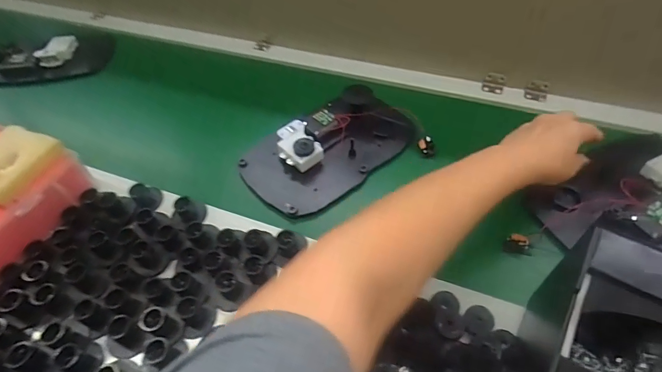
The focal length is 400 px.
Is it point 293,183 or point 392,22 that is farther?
point 392,22

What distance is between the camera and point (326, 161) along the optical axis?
51.7 centimetres

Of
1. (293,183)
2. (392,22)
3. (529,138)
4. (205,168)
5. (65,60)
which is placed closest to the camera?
(529,138)

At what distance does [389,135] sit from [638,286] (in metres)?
0.335

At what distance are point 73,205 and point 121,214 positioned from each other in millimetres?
61

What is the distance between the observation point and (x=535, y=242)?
418 millimetres

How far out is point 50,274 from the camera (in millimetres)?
401

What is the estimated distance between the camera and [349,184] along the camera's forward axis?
48.3 centimetres

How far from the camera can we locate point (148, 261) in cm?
41.6

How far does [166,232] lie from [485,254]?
0.345 meters

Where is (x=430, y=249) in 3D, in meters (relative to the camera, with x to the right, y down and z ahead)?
(0.075, 0.048, 0.298)

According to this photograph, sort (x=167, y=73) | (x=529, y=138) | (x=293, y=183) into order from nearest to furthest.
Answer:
1. (x=529, y=138)
2. (x=293, y=183)
3. (x=167, y=73)

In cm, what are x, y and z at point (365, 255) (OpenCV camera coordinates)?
(2.2, 4.5, 25.7)

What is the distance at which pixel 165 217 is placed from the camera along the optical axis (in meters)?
0.457

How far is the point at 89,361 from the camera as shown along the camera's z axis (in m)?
0.364

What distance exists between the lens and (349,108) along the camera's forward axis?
0.535m

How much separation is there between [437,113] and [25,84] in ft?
2.138

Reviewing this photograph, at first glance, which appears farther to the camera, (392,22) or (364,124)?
(392,22)

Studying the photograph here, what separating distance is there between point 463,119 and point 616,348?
0.343m

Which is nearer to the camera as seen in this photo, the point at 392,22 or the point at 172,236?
the point at 172,236

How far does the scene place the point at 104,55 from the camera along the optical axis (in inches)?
26.98

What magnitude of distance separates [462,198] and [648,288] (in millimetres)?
128

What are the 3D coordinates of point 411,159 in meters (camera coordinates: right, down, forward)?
(0.105, -0.034, 0.517)
